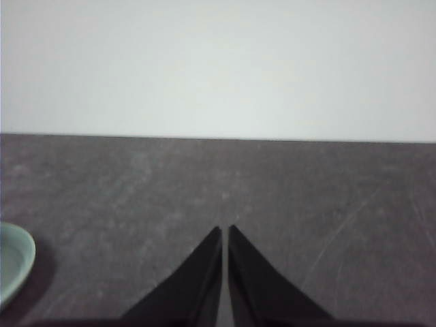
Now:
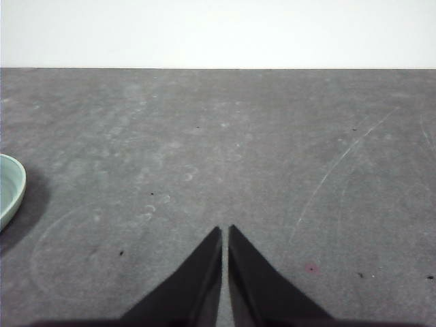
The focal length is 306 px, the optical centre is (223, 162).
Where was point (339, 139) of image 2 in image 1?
[334, 213]
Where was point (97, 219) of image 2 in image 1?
[100, 295]
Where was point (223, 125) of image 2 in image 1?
[223, 195]
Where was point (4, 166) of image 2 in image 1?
[13, 237]
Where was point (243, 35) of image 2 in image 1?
[243, 110]
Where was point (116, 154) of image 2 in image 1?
[121, 226]
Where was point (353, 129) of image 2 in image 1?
[347, 203]
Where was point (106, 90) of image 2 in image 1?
[114, 158]
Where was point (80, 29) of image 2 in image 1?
[94, 102]
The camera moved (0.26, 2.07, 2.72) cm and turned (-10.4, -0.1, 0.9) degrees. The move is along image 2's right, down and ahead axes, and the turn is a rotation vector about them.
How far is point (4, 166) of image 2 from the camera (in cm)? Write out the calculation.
Same point in image 1: (13, 237)
Lens distortion: small
Without the rotation = (13, 237) rotated by (10.4, 0.1, -0.9) degrees = (20, 183)
Disparity in y = 183 - 166 = 17 px
Pixels from centre = 183 - 162 = 21 px
Depth = (focal length × move down - pixels from centre × move ahead) / disparity = (306 × 2.07 - 21 × 2.72) / 17 = (633.42 - 57.12) / 17 = 576.3 / 17 = 33.9 cm
